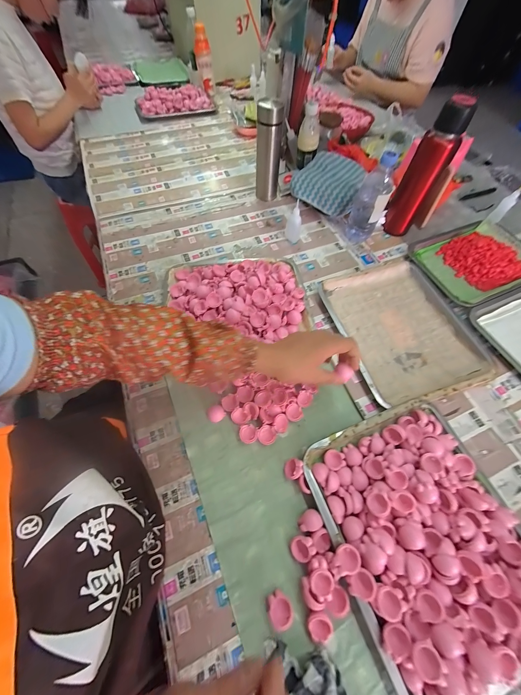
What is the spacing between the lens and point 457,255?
0.617 metres

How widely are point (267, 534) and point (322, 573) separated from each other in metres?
0.081

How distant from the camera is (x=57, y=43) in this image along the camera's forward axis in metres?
1.616

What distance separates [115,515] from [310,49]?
1027mm

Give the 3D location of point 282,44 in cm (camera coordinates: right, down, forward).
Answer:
(5.6, -74.7, 58.6)

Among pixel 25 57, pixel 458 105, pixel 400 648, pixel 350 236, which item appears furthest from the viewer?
pixel 25 57

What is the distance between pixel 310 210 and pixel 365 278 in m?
0.301

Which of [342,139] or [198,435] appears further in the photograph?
[342,139]

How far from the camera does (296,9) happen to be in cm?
50.8

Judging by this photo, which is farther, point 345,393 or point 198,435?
point 345,393

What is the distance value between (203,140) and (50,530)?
116.2 centimetres

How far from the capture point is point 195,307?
495 mm

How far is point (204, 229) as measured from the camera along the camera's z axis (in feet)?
2.171

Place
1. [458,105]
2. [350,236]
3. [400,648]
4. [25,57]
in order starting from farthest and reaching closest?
[25,57] > [350,236] > [458,105] > [400,648]

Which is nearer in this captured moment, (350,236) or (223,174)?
(350,236)

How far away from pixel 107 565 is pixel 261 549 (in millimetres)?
196

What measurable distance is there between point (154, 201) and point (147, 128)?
53.0 centimetres

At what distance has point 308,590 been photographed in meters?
0.316

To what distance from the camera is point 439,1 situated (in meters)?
0.866

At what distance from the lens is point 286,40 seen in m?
0.572

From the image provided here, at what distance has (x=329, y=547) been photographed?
34.4cm

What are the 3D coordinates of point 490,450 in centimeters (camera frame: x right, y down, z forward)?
(39.4, 17.6, 42.0)

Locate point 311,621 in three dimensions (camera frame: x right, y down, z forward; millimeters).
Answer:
(62, 331, 305)
